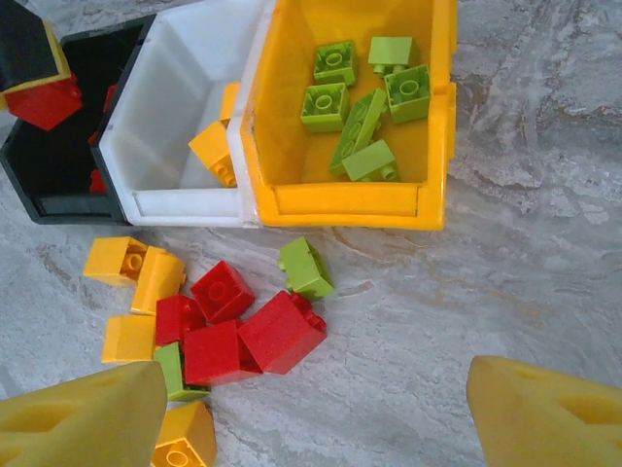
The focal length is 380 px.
Of the orange-yellow bin at [340, 204] and the white bin at [185, 206], which would the gripper's fingertips have to travel farther to reach? -> white bin
What 3D move in camera directions (left/right, up/down, forward/back) takes the green lego at [306, 268] to the position of the white bin at [185, 206]? Answer in mm. Roughly is fine. Positive means right and down and forward. -> (-90, -41, +45)
